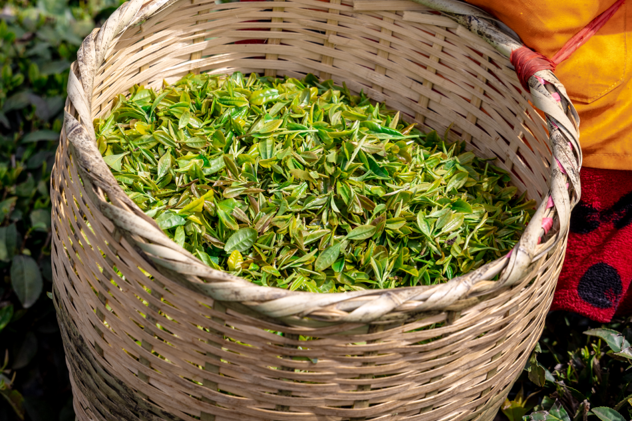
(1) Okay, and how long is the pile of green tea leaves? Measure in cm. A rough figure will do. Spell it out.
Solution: twenty-six centimetres
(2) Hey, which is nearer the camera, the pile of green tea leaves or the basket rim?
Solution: the basket rim
